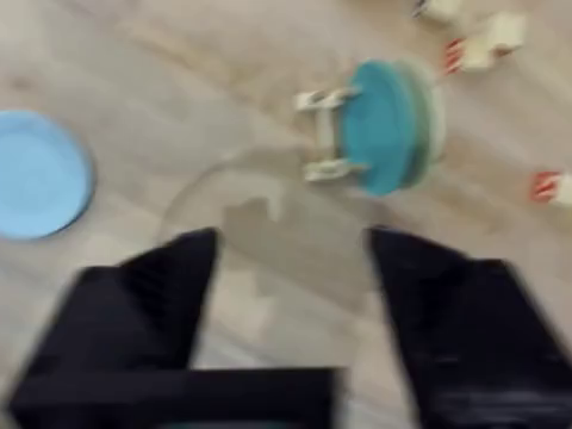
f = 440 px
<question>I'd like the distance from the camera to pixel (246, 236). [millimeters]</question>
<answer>432 mm</answer>
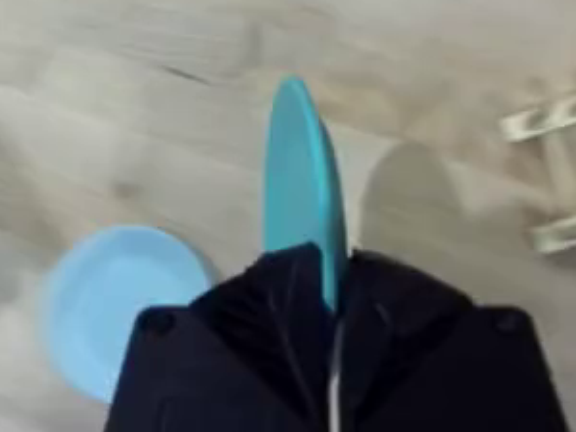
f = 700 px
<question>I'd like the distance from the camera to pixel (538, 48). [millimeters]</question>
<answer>419 mm</answer>
